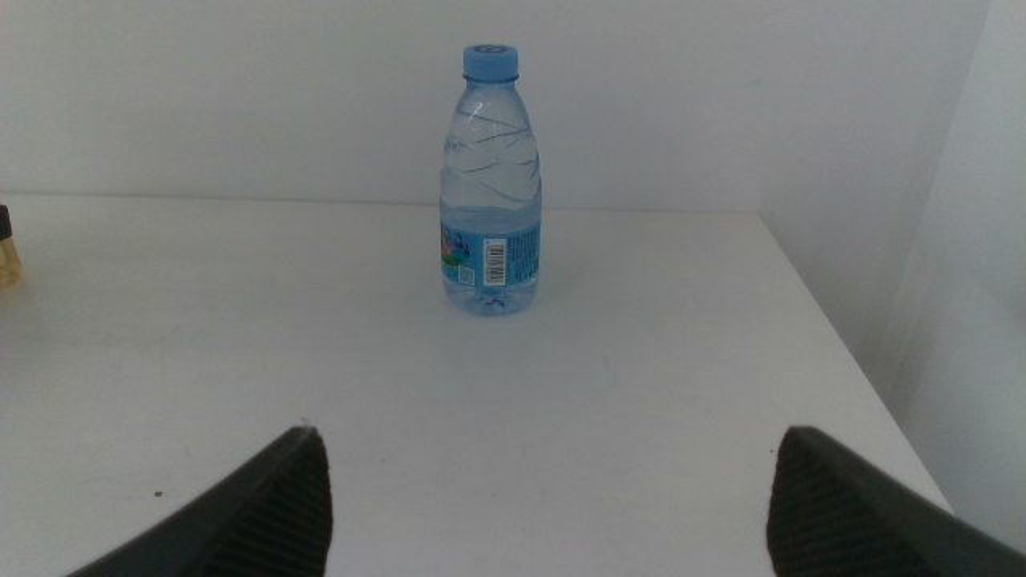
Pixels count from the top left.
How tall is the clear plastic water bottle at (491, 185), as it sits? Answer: I'd say 0.161 m.
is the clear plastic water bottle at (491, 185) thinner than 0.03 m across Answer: No.
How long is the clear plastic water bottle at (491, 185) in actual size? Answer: It's 0.166 m long.
